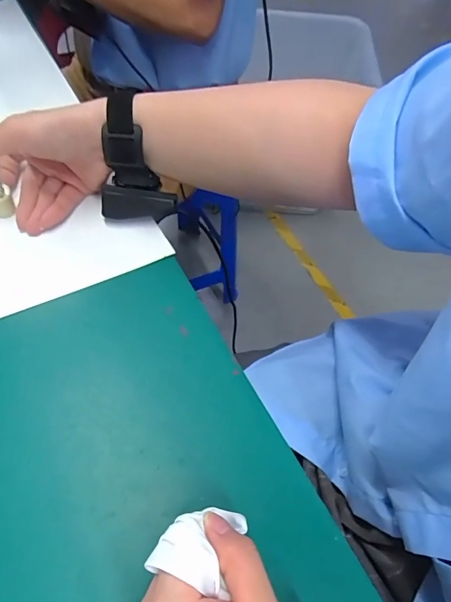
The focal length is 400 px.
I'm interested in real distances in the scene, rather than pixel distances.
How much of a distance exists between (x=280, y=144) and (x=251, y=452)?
9.30 inches

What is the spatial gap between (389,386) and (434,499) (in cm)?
11.7

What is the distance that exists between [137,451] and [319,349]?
0.244 meters

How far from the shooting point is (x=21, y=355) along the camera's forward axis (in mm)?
301

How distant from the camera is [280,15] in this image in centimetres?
135.5

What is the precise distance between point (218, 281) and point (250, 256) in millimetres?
244

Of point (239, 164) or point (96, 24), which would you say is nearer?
point (239, 164)

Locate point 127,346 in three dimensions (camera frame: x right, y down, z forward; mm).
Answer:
(-83, 40, 324)

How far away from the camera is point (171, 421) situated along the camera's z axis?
0.965 ft

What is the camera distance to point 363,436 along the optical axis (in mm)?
333

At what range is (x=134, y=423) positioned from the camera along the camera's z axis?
286 millimetres

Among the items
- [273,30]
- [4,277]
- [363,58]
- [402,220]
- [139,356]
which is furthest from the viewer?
[363,58]

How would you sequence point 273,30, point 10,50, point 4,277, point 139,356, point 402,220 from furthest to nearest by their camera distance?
point 273,30
point 10,50
point 4,277
point 139,356
point 402,220

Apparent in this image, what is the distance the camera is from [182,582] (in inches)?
6.63

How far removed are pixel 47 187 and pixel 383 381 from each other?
365mm

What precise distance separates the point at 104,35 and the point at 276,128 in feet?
1.422

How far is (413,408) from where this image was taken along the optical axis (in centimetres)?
24.4

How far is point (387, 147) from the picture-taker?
28.5 centimetres

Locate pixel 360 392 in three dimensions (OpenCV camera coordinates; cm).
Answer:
(12.0, 8.5, 35.3)

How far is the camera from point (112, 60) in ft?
2.211

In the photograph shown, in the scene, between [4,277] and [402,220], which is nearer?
[402,220]

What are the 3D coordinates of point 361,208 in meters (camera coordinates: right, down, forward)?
(0.095, -0.061, 0.304)

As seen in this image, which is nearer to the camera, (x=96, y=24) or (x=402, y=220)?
(x=402, y=220)
